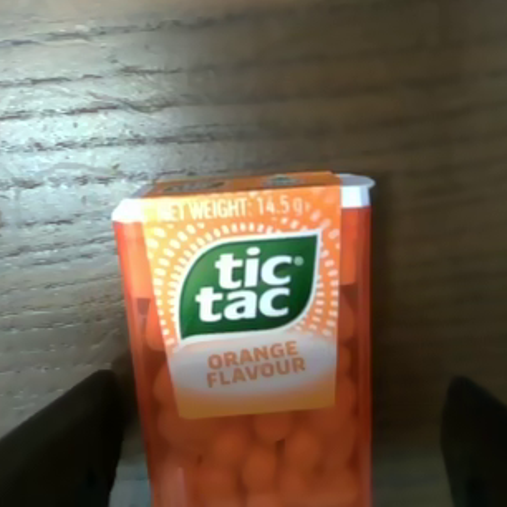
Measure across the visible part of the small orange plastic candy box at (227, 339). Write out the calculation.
Real size ≈ 3.6 cm
Opposite edges: (131, 339), (368, 339)
Size in pixels = 368 - 131 = 237 px
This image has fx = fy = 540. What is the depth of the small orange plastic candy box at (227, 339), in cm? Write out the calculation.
Distance from the camera = focal length × real size / size in pixels = 540 × 3.6 / 237 = 8.2 cm
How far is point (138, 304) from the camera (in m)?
0.08
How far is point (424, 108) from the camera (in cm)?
9.6
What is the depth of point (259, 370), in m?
0.08
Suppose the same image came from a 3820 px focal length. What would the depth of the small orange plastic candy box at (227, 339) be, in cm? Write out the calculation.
Distance from the camera = focal length × real size / size in pixels = 3820 × 3.6 / 237 = 58.0 cm
